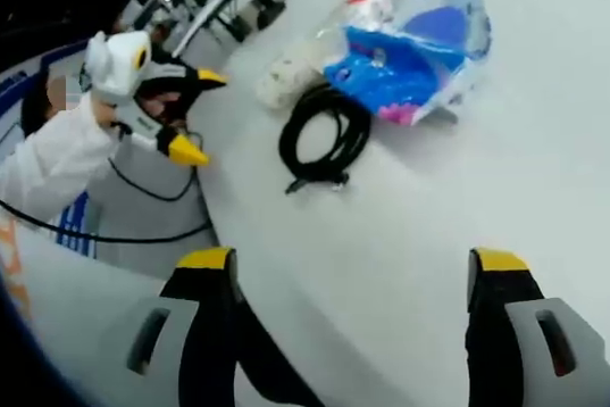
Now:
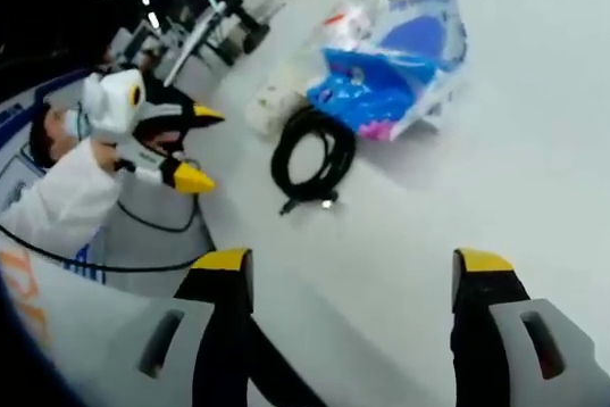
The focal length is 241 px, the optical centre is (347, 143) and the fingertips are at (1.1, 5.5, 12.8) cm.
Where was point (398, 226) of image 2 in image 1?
[409, 215]
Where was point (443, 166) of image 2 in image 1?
[458, 157]
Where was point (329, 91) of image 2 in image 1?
[348, 70]
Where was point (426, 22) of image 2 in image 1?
[450, 12]
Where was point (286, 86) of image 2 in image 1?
[302, 62]
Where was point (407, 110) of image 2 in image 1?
[431, 96]
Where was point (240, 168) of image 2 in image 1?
[245, 143]
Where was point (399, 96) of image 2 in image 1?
[421, 80]
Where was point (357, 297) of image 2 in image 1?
[360, 286]
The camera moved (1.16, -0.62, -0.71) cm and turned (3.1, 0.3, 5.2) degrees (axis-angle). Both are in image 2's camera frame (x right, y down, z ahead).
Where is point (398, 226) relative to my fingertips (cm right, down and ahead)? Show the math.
In image 1: (409, 215)
Lens distortion: small
Corrected for the turn = (409, 215) rotated by (-3.1, -0.3, -5.2) degrees = (416, 223)
Parallax in x = 416 - 398 = 18 px
Pixels from centre = 416 - 347 = 69 px
Depth = (focal length · move right - pixels from centre · move ahead) / parallax = (241 · 1.16 - 69 · (-0.71)) / 18 = (279.56 - (-48.99)) / 18 = 328.55 / 18 = 18.3 cm
Right of the camera ≈ 4.1 cm
Down from the camera ≈ 6.7 cm
From the fingertips = (right, down, depth) - fingertips = (4.1, 6.7, 18.3) - (1.1, 5.5, 12.8) = (3.0, 1.2, 5.5) cm
Between the fingers? no
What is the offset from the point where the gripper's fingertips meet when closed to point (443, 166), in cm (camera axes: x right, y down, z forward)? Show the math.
In image 1: (458, 157)
Lens distortion: too large to triangulate
Estimated depth ≈ 17.8 cm
Right of the camera ≈ 7.5 cm
Down from the camera ≈ 1.8 cm
From the fingertips = (right, down, depth) - fingertips = (7.5, 1.8, 17.8) - (1.1, 5.5, 12.8) = (6.4, -3.7, 5.0) cm
Between the fingers? no
